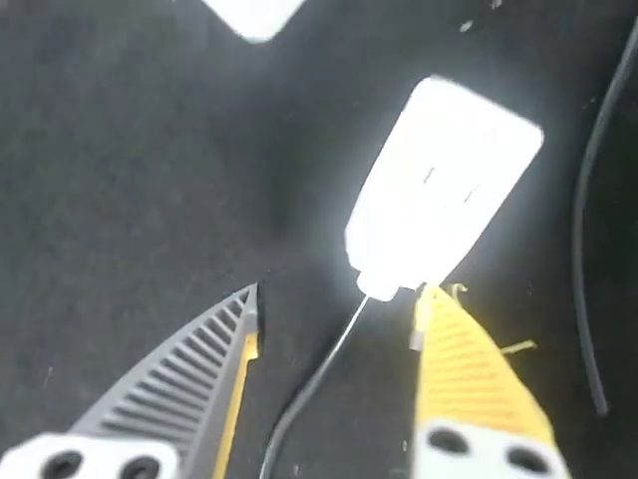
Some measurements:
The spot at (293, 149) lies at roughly 127 millimeters from the camera.
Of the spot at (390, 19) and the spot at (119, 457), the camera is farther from the spot at (390, 19).
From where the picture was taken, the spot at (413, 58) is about 118 millimeters away.
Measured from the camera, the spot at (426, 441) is 75 millimeters away.
